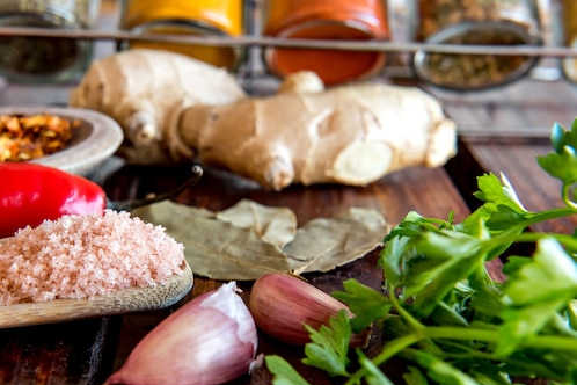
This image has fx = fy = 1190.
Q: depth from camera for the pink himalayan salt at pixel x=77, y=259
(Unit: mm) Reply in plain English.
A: 250 mm from the camera.
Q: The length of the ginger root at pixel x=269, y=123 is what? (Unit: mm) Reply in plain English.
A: Probably 111 mm.
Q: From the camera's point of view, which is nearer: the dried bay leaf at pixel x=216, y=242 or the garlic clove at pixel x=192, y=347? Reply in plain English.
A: Should be the garlic clove.
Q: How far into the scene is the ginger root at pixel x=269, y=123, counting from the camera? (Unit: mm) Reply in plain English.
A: The depth is 336 mm.
